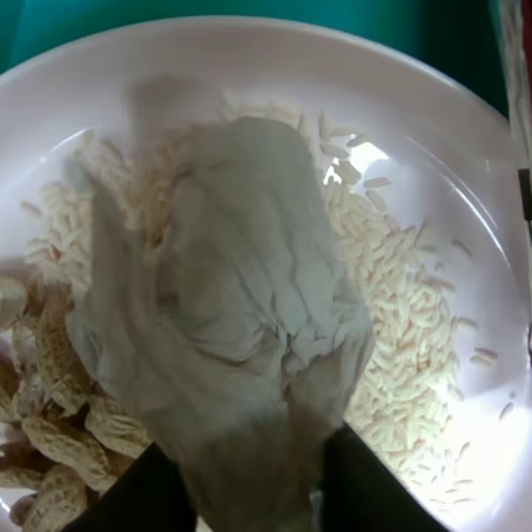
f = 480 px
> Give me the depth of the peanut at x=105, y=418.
111 mm
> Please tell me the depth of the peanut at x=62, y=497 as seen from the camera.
119 mm
